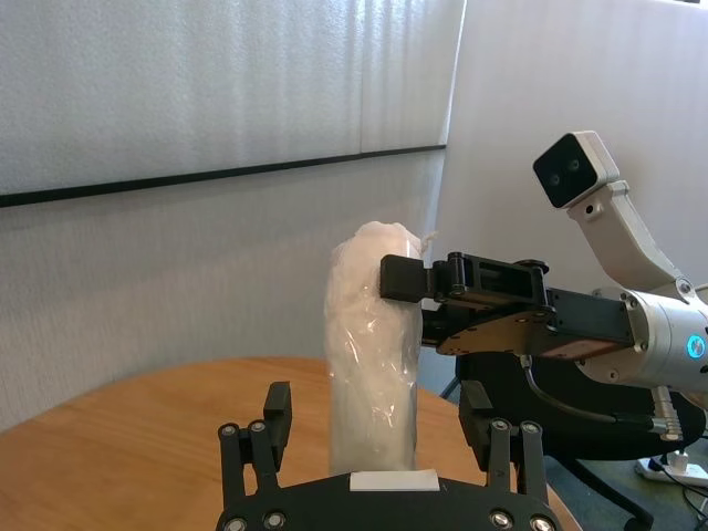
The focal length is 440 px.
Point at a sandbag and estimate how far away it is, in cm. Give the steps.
Location: (374, 343)
Endpoints: (324, 347), (419, 347)
Size in the image = 419 − 324 = 95 px
Real size ≈ 4.2 cm
Depth = focal length × real size / size in the image = 440 × 4.2 / 95 = 19.5 cm
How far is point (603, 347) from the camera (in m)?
0.238
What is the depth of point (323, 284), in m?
0.903
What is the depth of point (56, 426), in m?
0.468
